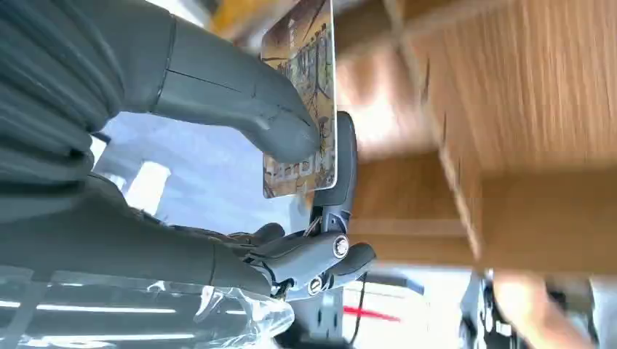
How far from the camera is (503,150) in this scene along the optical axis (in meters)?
0.20

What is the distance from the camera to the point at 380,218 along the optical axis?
0.797 ft

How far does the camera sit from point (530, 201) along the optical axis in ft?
0.67

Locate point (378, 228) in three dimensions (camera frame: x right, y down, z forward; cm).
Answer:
(5.3, 3.9, 24.0)

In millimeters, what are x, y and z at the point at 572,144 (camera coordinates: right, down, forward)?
(154, -19, 182)

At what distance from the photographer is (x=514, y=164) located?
0.685ft

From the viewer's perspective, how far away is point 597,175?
184mm

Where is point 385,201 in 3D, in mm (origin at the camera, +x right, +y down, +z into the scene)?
(60, 19, 248)

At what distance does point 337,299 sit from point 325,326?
0.12 metres

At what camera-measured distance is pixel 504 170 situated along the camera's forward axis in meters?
0.21

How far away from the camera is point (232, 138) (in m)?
1.96

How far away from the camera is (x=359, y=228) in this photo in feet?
0.82

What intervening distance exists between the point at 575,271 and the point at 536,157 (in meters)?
0.07

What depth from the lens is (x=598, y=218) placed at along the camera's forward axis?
179 mm

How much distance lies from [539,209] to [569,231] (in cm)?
2.0
